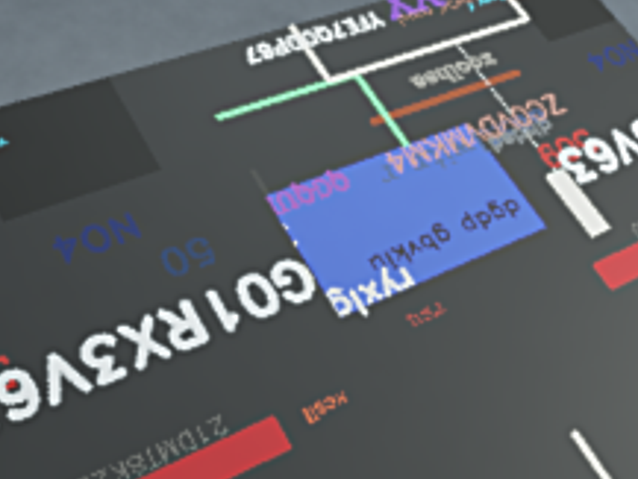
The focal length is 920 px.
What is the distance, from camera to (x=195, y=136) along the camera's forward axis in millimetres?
546

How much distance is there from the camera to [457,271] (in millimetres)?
525

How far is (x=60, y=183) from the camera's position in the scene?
513mm

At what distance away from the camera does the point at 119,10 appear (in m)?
1.754

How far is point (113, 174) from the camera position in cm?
52.2
